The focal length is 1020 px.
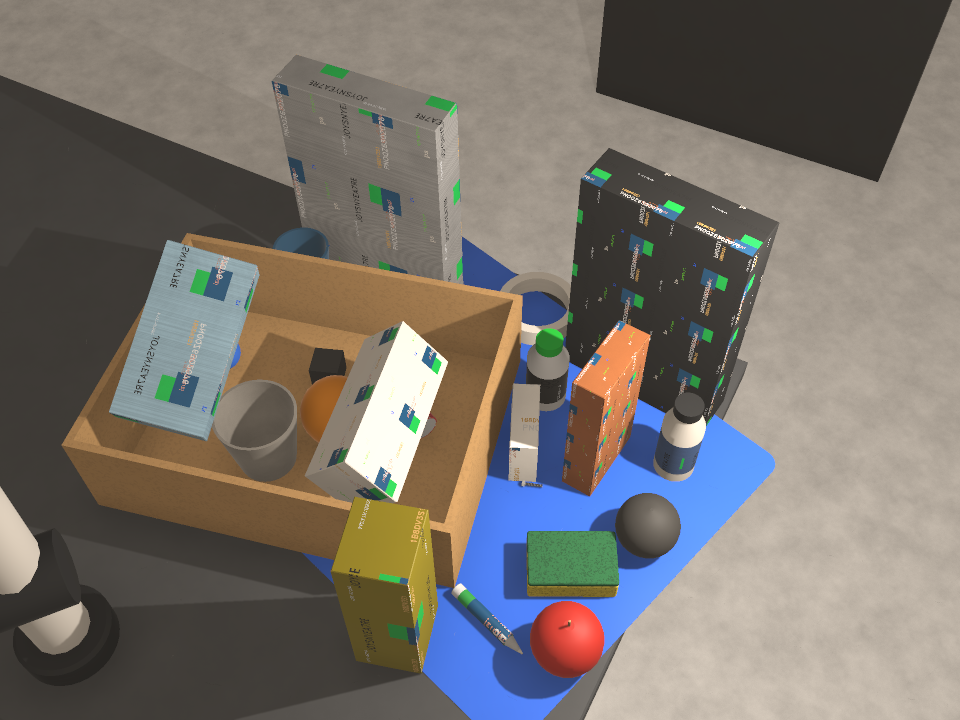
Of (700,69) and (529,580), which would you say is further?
(700,69)

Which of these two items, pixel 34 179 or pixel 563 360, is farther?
pixel 34 179

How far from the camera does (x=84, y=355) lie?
1.234 metres

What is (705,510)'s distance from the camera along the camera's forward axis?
109.8 centimetres

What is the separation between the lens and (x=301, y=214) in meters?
1.243

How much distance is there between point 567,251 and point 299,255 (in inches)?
44.73

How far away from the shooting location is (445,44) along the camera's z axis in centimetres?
267.4

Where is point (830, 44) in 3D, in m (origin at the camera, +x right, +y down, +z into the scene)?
(0.737, -0.663, 2.151)

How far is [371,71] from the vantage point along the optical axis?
2.609 meters

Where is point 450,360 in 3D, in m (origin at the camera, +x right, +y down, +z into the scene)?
(-0.035, 0.001, 1.220)

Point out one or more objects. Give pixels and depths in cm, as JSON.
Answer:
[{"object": "bottle", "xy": [548, 368], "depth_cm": 111.7}, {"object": "ball", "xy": [648, 525], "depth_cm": 101.8}]

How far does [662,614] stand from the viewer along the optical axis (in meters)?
1.719

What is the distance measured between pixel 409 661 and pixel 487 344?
1.269 ft

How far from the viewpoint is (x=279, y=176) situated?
93.56 inches

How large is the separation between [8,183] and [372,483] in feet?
2.569

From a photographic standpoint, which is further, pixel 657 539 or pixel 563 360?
pixel 563 360

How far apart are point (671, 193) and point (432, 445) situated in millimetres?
387

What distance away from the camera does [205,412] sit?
1.032 metres
